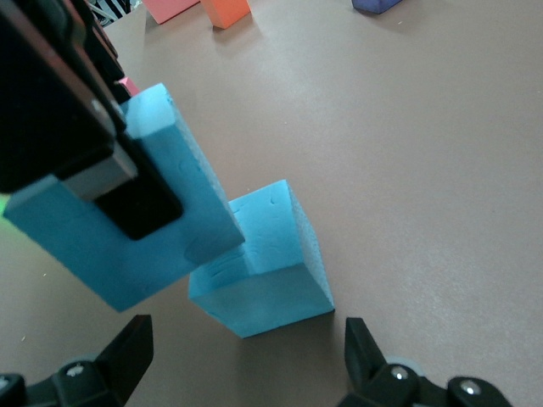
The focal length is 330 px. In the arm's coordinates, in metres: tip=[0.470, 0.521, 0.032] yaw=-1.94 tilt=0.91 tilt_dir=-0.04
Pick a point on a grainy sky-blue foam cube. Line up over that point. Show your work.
Grainy sky-blue foam cube: pixel (265, 286)
Where the gripper would land: (252, 324)
Gap right in the picture ≈ 0.010 m
Gap up in the picture ≈ 0.016 m
Picture right, in the arm's axes = (cos(yaw), sin(yaw)) = (cos(-1.94), sin(-1.94)) = (-0.361, -0.933)
Picture up, in the arm's axes = (-sin(yaw), cos(yaw)) = (0.933, -0.361)
Move = gap right × picture right + gap up × picture up = 0.010 × (-0.361, -0.933) + 0.016 × (0.933, -0.361) = (0.011, -0.015) m
New position = tip + move = (0.470, 0.521) + (0.011, -0.015) = (0.481, 0.506) m
Length of the move = √(0.011² + (-0.015)²) = 0.019 m
Lined up before the move (within 0.02 m)? 0.019 < 0.02, so yes
